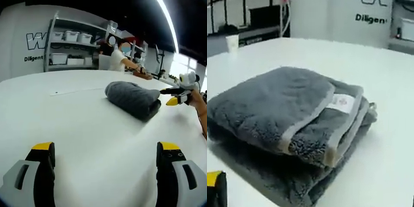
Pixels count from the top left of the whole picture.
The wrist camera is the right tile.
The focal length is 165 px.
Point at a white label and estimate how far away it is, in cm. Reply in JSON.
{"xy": [342, 103], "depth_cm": 19.0}
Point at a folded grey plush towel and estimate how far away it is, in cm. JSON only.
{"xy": [291, 129], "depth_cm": 13.2}
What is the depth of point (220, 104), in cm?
16.3
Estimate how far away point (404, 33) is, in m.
1.754
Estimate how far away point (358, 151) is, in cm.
20.3
